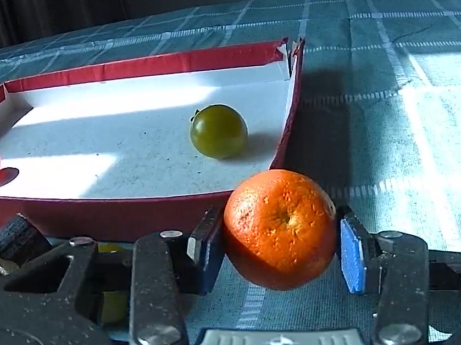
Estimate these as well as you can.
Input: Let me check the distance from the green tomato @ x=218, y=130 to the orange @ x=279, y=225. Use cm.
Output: Close to 14.2 centimetres.
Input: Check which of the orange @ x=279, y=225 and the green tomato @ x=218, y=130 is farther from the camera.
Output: The more distant is the green tomato.
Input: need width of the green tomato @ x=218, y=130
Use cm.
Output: That'd be about 3.6 centimetres.
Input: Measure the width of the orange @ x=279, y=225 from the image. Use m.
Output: 0.033 metres
